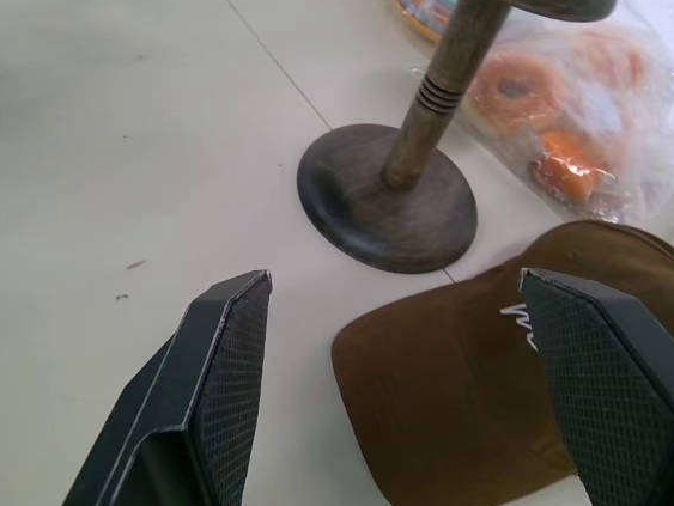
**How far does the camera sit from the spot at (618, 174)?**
roughly 44.4 cm

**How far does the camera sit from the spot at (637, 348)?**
roughly 6.7 cm

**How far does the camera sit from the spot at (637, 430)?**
roughly 6.4 cm

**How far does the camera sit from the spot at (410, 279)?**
roughly 34.9 cm

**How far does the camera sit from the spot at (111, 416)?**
roughly 6.1 cm

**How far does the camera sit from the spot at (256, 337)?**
roughly 8.6 cm

